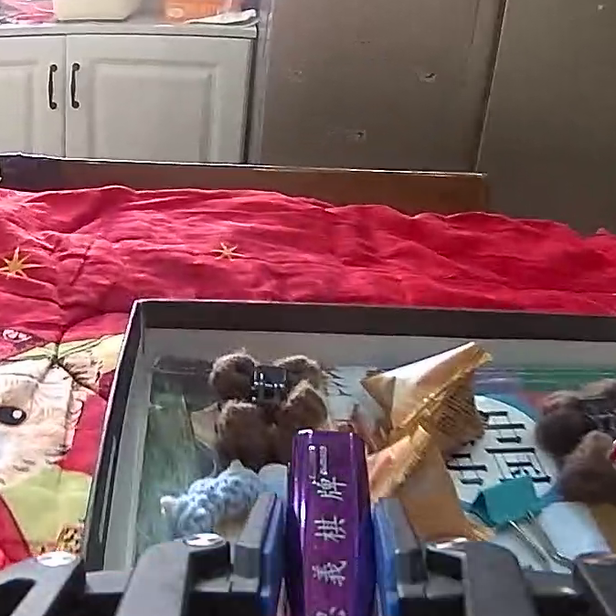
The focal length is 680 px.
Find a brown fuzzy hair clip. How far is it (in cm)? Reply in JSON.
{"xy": [266, 403], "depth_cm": 24.8}
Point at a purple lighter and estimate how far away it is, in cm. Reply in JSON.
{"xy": [332, 543], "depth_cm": 12.9}
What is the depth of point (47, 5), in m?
1.502
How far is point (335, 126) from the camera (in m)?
1.288
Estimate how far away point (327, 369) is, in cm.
32.2
